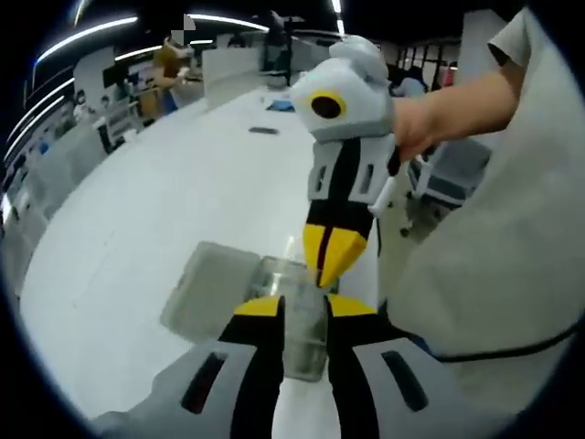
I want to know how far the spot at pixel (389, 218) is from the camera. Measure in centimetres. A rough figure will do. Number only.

154

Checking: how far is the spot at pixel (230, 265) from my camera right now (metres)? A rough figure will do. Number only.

0.29

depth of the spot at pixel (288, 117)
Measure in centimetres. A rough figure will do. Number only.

82

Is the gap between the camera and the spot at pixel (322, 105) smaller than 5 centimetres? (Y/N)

N

